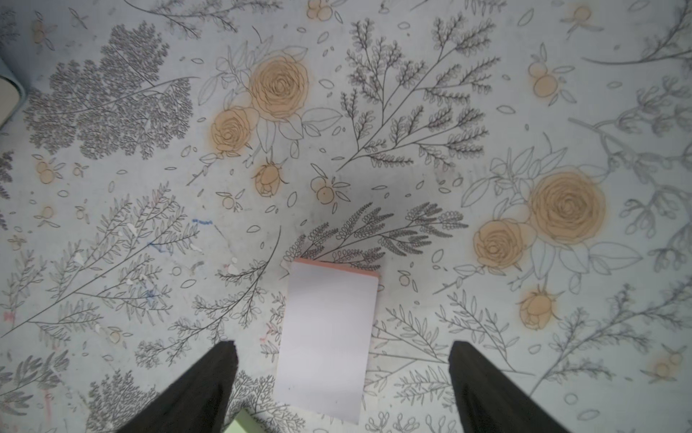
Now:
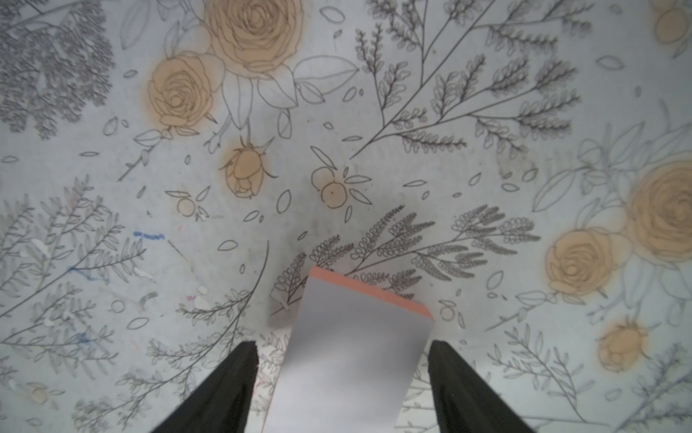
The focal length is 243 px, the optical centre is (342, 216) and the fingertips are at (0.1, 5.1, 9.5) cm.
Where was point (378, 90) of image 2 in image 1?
[355, 128]
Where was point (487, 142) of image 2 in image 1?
[427, 160]
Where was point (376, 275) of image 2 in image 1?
[353, 251]
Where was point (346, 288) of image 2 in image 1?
[321, 266]
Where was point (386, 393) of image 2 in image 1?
[351, 344]
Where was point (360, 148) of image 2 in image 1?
[343, 164]
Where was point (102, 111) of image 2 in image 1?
[182, 142]
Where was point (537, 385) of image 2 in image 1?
[475, 339]
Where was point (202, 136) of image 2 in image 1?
[242, 157]
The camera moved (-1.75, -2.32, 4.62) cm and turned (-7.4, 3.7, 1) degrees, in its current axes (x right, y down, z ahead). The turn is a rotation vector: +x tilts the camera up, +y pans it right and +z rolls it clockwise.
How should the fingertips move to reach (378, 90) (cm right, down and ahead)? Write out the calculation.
Match in image 1: (355, 128)
Lens distortion: small
Corrected for the turn = (355, 128) rotated by (7.4, -3.7, -1) degrees = (338, 91)
Parallax in x = 338 − 378 = -40 px
Pixels from centre = 338 − 342 = -4 px
Depth = (focal length × move right − pixels from centre × move ahead) ÷ parallax = (243 × (-1.75) − (-4) × 4.62) ÷ (-40) = (-425.25 − (-18.48)) ÷ (-40) = -406.77 ÷ (-40) = 10.2 cm
Right of the camera ≈ 1.5 cm
Down from the camera ≈ -5.0 cm
From the fingertips = (right, down, depth) − fingertips = (1.5, -5.0, 10.2) − (0.1, 5.1, 9.5) = (1.4, -10.1, 0.7) cm
Between the fingers? no
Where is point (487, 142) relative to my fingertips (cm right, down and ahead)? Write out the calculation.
Match in image 1: (427, 160)
Lens distortion: small
Corrected for the turn = (427, 160) rotated by (7.4, -3.7, -1) degrees = (411, 126)
Parallax in x = 411 − 487 = -76 px
Pixels from centre = 411 − 342 = 69 px
Depth = (focal length × move right − pixels from centre × move ahead) ÷ parallax = (243 × (-1.75) − 69 × 4.62) ÷ (-76) = (-425.25 − 318.78) ÷ (-76) = -744.03 ÷ (-76) = 9.8 cm
Right of the camera ≈ 5.9 cm
Down from the camera ≈ -2.8 cm
From the fingertips = (right, down, depth) − fingertips = (5.9, -2.8, 9.8) − (0.1, 5.1, 9.5) = (5.8, -7.9, 0.3) cm
Between the fingers? no
